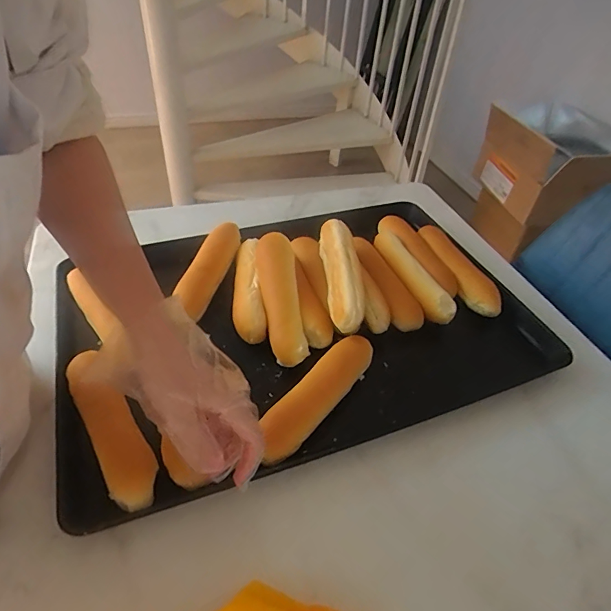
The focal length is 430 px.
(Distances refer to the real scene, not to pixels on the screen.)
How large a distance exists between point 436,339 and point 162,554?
0.39 m

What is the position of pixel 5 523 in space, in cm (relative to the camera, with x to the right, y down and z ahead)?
(-26.8, 19.5, 38.7)

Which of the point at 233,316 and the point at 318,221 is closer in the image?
the point at 233,316

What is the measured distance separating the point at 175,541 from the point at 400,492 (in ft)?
0.72

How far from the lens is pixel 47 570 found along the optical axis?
0.36 metres

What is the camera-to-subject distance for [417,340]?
0.56 metres

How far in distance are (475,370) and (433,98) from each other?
1.26 metres

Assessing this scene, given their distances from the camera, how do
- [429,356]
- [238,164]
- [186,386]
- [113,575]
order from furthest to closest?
[238,164] > [429,356] > [113,575] > [186,386]

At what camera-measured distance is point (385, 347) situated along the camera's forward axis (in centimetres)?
55.1

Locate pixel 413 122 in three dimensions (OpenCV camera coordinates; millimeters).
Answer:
(410, -695, 1650)

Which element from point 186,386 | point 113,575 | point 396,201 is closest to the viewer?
point 186,386

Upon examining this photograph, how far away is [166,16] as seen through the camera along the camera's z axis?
1.39 m

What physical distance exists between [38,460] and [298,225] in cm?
49.3

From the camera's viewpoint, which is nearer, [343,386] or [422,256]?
[343,386]

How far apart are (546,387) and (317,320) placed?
0.917 feet

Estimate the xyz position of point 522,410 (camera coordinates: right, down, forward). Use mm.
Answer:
(244, 118, 487)

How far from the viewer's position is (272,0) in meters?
1.97

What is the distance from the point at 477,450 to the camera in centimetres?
45.7

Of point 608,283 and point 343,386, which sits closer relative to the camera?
point 343,386

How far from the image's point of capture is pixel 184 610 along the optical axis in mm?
351

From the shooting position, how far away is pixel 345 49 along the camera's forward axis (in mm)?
1883

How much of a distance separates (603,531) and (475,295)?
0.29m

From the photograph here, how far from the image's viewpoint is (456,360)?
52.7 cm
